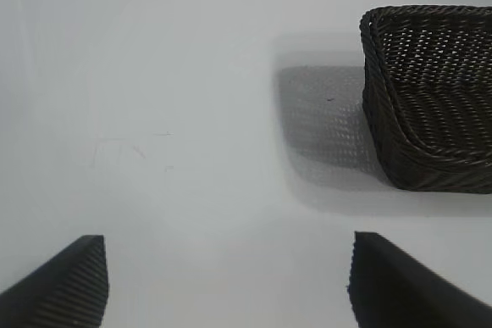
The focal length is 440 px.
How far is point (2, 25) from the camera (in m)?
0.553
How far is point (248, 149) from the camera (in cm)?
45.1
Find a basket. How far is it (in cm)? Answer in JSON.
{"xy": [432, 89], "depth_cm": 50.3}
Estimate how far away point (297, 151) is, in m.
0.453
